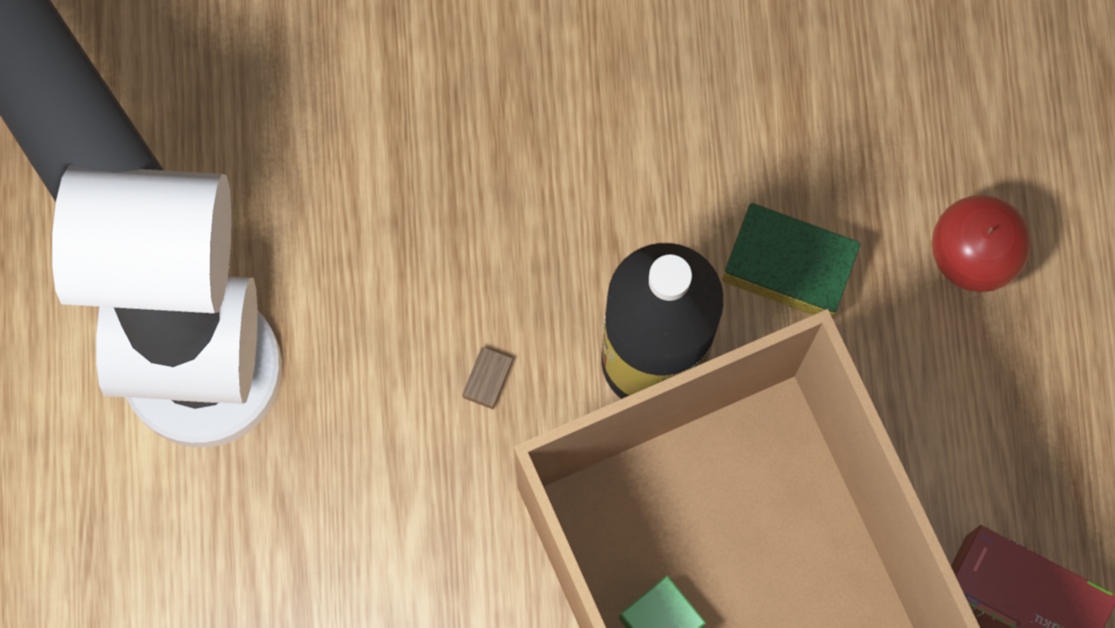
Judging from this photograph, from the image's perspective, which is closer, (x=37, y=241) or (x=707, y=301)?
(x=707, y=301)

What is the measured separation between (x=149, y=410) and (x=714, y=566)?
486mm

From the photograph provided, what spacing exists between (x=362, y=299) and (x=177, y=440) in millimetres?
198

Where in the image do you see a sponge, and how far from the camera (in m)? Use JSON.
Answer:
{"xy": [790, 261], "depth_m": 2.029}

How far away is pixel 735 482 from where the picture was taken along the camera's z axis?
2.026 meters

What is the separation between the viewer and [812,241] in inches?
80.01

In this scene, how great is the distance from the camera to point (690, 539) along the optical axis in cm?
201.6

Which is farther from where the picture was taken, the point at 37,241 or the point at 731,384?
the point at 37,241

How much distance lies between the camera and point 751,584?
2.008m

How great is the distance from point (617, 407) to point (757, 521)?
0.255m

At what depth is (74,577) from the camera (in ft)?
6.597

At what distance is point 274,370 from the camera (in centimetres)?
201.4

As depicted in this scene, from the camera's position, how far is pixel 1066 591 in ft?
6.348

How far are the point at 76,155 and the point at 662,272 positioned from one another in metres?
0.427

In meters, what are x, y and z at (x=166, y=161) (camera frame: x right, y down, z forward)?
(-0.337, -0.131, 2.087)

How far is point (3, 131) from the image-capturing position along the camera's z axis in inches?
82.39

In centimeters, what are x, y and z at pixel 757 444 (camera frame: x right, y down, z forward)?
(16.8, 10.9, 203.3)

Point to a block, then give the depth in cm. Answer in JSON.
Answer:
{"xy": [487, 378], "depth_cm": 203.1}

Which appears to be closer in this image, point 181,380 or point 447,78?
point 181,380
